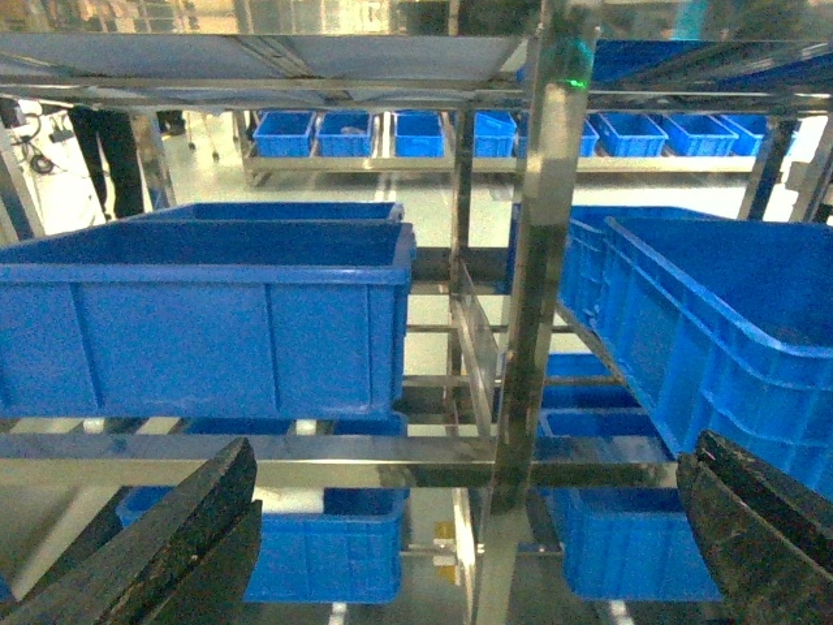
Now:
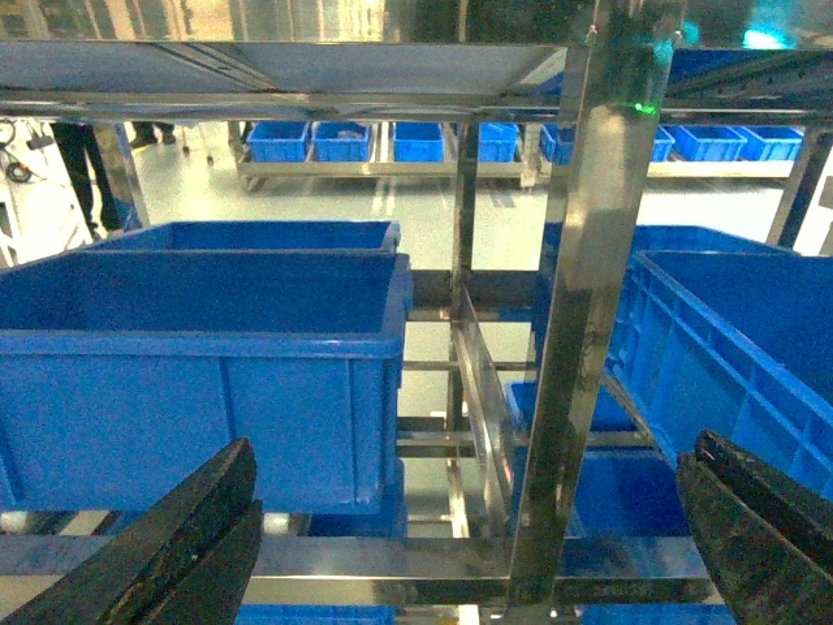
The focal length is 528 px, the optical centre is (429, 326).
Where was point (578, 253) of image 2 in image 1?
[537, 193]
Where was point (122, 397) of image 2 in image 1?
[186, 319]
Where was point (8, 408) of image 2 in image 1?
[94, 328]
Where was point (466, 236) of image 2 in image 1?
[463, 218]
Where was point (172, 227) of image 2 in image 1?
[195, 207]
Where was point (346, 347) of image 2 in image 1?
[365, 275]
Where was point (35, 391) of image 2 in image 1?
[117, 314]
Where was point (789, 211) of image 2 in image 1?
[755, 193]
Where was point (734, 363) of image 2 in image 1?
[673, 293]
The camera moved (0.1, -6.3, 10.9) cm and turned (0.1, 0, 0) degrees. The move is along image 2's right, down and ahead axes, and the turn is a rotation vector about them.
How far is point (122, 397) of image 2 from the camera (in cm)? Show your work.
In image 1: (186, 319)
Lens distortion: small
Corrected for the turn = (186, 319) rotated by (-0.1, 0, 0) degrees = (186, 320)
Shift in y = 320 - 397 = -77 px
Pixels from centre = 320 - 326 = -6 px
Depth = (focal length * move down - pixels from centre * move ahead) / shift = (528 * (-6.3) - (-6) * 10.9) / (-77) = (-3326.4 - (-65.4)) / (-77) = -3261 / (-77) = 42.4 cm
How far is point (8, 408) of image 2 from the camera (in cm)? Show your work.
In image 1: (94, 328)
Lens distortion: small
Corrected for the turn = (94, 328) rotated by (-0.1, 0, 0) degrees = (94, 329)
Shift in x = 94 - 8 = 86 px
Pixels from centre = 94 - 429 = -335 px
Depth = (focal length * move right - pixels from centre * move ahead) / shift = (528 * 0.1 - (-335) * 10.9) / 86 = (52.8 - (-3651.5)) / 86 = 3704.3 / 86 = 43.1 cm
